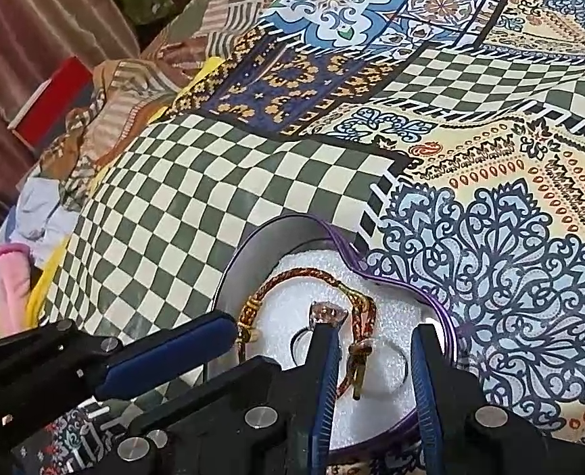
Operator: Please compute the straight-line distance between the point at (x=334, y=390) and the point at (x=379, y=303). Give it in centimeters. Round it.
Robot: 6 cm
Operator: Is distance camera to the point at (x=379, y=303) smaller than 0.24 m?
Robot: Yes
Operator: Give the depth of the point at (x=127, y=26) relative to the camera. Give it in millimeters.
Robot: 1500 mm
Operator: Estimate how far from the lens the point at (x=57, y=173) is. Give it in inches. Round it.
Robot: 29 in
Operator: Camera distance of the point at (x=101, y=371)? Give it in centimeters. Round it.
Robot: 13 cm
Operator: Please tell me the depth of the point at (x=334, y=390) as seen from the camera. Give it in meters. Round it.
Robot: 0.09 m
